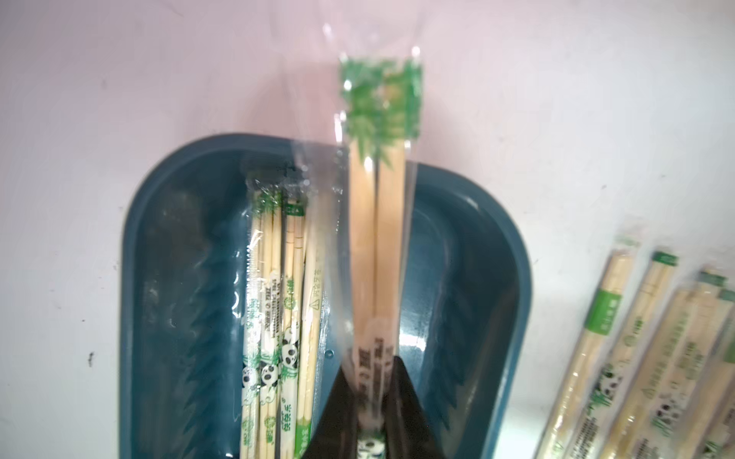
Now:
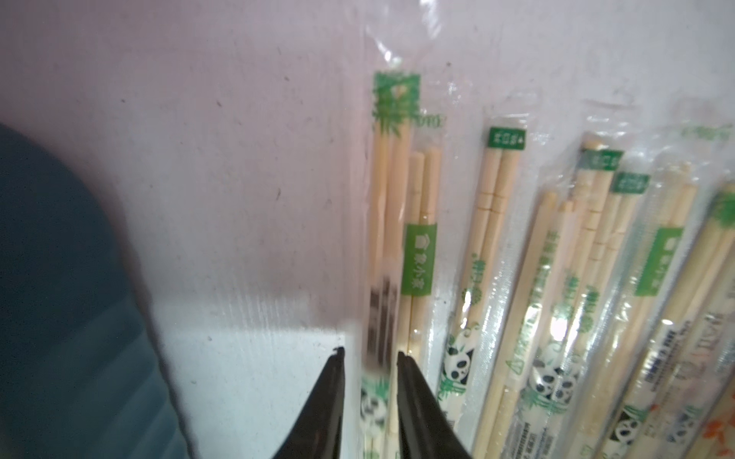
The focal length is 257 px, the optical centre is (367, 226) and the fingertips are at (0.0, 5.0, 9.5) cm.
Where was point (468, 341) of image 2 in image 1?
[622, 370]
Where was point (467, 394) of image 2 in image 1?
[611, 408]
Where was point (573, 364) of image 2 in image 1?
[681, 401]
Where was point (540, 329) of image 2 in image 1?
[668, 371]
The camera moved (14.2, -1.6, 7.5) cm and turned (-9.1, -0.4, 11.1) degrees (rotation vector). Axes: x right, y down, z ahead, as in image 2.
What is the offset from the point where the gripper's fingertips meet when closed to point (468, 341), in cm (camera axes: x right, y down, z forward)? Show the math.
In image 1: (622, 370)
Lens distortion: small
With the camera's turn undone = (622, 370) rotated by (9.1, 0.4, -11.1) degrees = (629, 274)
Shift in x = 629 − 468 = 161 px
Pixels from centre = 629 − 367 = 262 px
Depth = (focal length × move right − pixels from centre × move ahead) / shift = (257 × 14.2 − 262 × 7.5) / 161 = (3649.4 − 1965) / 161 = 1684.4 / 161 = 10.5 cm
Right of the camera ≈ 4.1 cm
Down from the camera ≈ 4.4 cm
Offset = (right, down, depth) − fingertips = (4.1, 4.4, 10.5) − (0.0, 5.0, 9.5) = (4.1, -0.6, 1.0) cm
Would closing now pinch that exact spot? maybe
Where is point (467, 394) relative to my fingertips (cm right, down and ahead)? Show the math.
In image 1: (611, 408)
Lens distortion: small
With the camera's turn undone = (611, 408) rotated by (9.1, 0.4, -11.1) degrees = (620, 309)
Shift in x = 620 − 467 = 153 px
Pixels from centre = 620 − 367 = 253 px
Depth = (focal length × move right − pixels from centre × move ahead) / shift = (257 × 14.2 − 253 × 7.5) / 153 = (3649.4 − 1897.5) / 153 = 1751.9 / 153 = 11.5 cm
Right of the camera ≈ 4.4 cm
Down from the camera ≈ 7.1 cm
Offset = (right, down, depth) − fingertips = (4.4, 7.1, 11.5) − (0.0, 5.0, 9.5) = (4.4, 2.1, 2.0) cm
Would closing now pinch that exact spot? no
